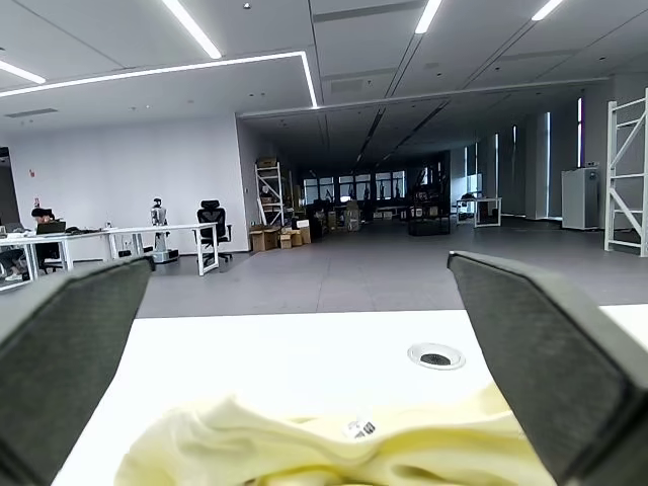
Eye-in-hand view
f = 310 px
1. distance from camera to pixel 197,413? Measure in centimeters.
Approximately 15.4 cm.
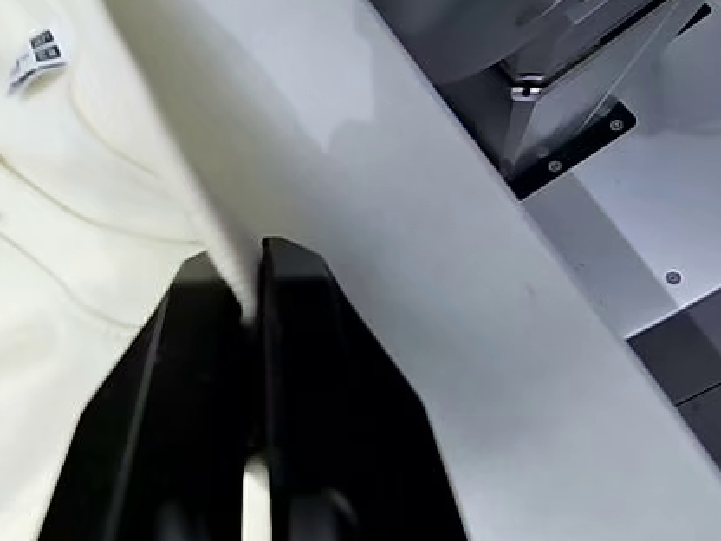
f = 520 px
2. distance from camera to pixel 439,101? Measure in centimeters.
Approximately 10.8 cm.
